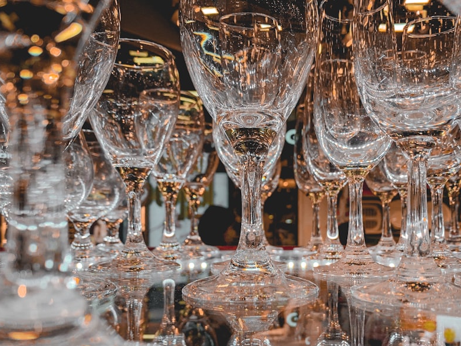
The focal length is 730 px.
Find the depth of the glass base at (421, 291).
Somewhere near 37.7 cm.
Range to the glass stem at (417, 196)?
Close to 40.7 cm.
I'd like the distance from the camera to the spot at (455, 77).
Around 38.1 cm.
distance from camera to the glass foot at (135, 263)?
Somewhere near 50.2 cm.
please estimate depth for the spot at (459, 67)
Close to 38.1 cm.
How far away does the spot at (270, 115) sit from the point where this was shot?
41.3 cm.
